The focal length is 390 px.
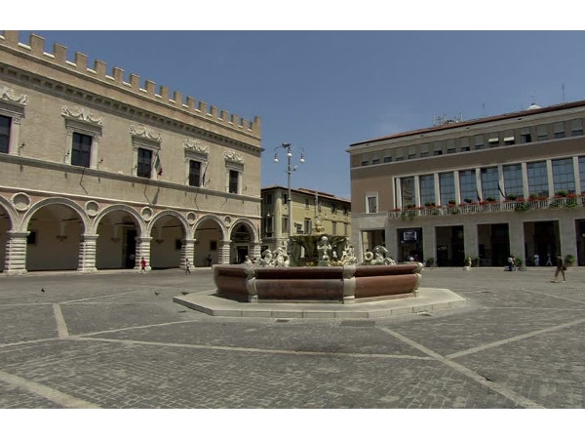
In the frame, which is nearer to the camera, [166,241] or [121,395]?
[121,395]

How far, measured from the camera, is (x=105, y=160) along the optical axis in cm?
3117

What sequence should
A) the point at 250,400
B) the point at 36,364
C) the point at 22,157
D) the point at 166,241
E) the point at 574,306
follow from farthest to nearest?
the point at 166,241, the point at 22,157, the point at 574,306, the point at 36,364, the point at 250,400

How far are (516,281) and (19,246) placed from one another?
1161 inches

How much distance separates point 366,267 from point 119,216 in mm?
29419

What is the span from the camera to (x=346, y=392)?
4.22 metres

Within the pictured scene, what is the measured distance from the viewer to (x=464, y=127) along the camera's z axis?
40841 mm

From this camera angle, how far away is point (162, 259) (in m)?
39.0

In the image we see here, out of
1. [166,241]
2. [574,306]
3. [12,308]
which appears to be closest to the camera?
[12,308]

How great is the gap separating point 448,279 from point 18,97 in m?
30.1

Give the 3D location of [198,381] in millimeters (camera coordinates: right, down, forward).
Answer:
(-1113, 1927, 4643)

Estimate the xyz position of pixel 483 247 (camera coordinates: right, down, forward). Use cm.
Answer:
(2105, 307, 4189)

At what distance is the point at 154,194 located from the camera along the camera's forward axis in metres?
34.4

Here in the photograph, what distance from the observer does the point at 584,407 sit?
145 inches

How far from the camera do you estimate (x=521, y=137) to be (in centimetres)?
3818

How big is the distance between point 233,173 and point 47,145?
18546mm

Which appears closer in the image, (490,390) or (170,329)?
(490,390)

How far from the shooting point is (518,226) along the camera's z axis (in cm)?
3706

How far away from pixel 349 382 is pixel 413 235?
40.3 metres

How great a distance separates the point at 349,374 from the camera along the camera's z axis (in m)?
4.84

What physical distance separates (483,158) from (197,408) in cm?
4246

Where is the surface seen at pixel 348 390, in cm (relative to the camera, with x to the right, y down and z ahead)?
(62, 190, 427)

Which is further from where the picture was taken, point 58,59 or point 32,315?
point 58,59
